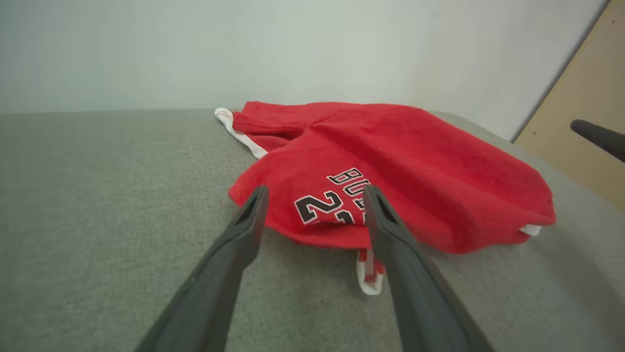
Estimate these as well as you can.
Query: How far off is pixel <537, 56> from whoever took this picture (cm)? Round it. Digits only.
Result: 91
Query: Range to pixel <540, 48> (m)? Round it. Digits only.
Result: 0.89
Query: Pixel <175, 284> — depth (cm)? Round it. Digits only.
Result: 13
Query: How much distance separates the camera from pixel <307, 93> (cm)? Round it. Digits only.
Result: 56
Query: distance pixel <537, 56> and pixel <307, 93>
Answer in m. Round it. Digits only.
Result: 1.03
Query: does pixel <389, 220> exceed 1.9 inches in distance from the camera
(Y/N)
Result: Y.
